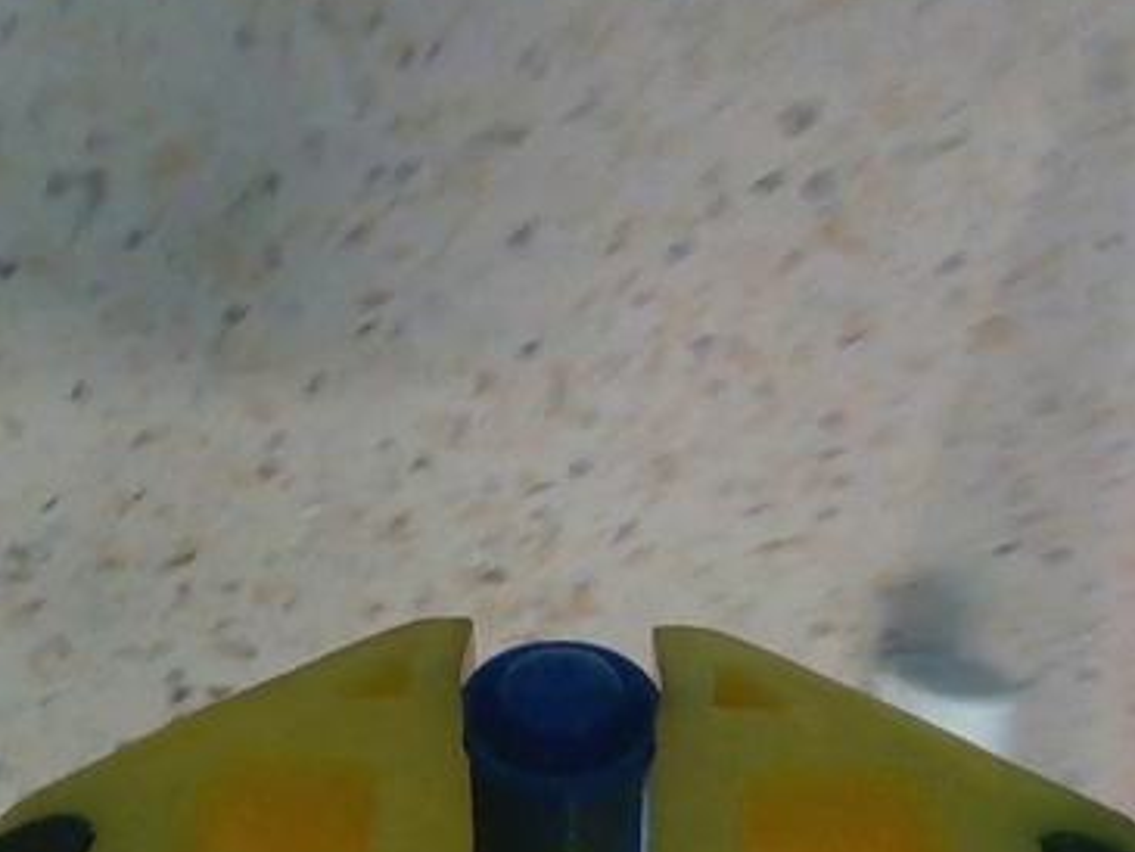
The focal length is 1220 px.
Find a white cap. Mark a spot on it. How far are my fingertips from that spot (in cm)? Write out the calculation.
Where the fingertips would meet: pixel (560, 698), depth ~ 9.3 cm
White cap: pixel (940, 688), depth ~ 15.1 cm
Forward = object depth - fingertip depth = 15.1 - 9.3 = 5.8 cm
Right of the fingertips ~ 4.8 cm
Down from the fingertips ~ 2.0 cm
Straight-line distance = sqrt(forward**2 + right**2 + down**2) = sqrt(5.8**2 + 4.8**2 + 2.0**2) = 7.8 cm
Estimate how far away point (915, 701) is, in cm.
15.0
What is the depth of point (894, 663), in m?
0.159
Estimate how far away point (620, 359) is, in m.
0.145
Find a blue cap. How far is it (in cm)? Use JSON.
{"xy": [555, 707], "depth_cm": 8.4}
